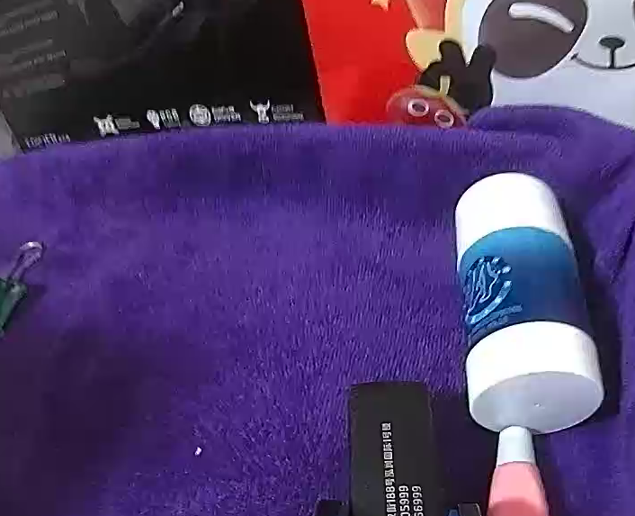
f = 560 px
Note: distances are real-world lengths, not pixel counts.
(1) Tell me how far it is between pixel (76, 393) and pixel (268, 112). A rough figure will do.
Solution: 6 inches.
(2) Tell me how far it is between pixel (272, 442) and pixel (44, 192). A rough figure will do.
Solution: 7 inches.
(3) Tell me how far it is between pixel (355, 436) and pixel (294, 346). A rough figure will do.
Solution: 2 inches.
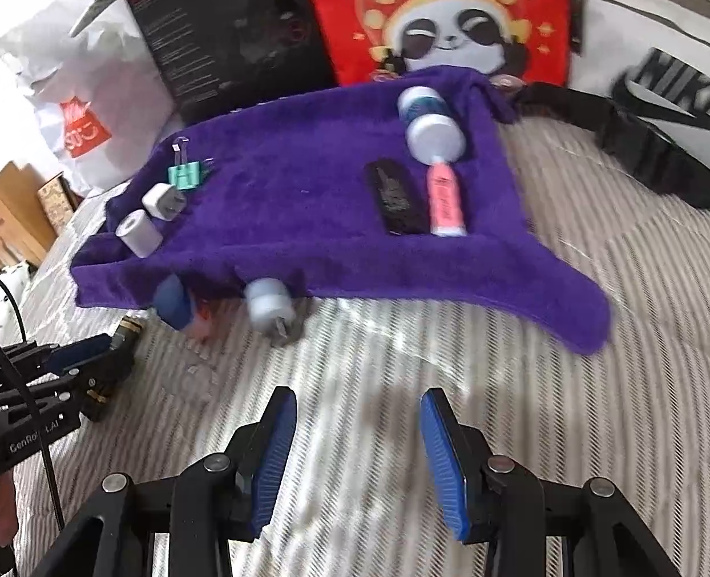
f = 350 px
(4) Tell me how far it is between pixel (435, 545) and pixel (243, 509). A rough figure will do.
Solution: 3 inches.
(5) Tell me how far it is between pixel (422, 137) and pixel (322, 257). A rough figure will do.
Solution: 5 inches.
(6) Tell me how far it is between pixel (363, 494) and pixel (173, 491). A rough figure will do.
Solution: 3 inches.
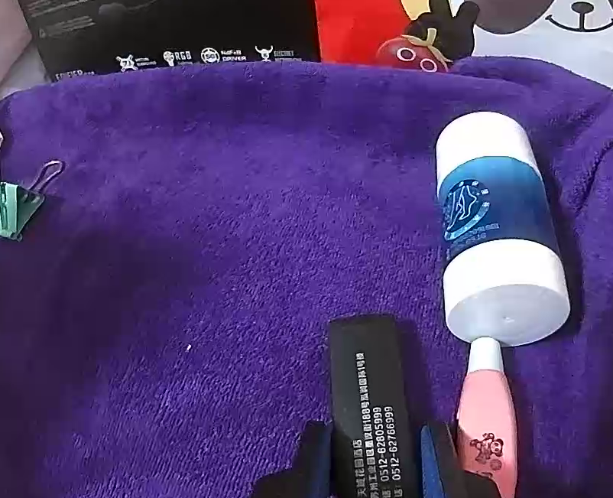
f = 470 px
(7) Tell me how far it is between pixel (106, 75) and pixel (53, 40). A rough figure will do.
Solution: 4 inches.
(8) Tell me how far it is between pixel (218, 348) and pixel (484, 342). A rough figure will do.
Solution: 3 inches.
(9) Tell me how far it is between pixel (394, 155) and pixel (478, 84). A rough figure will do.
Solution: 2 inches.
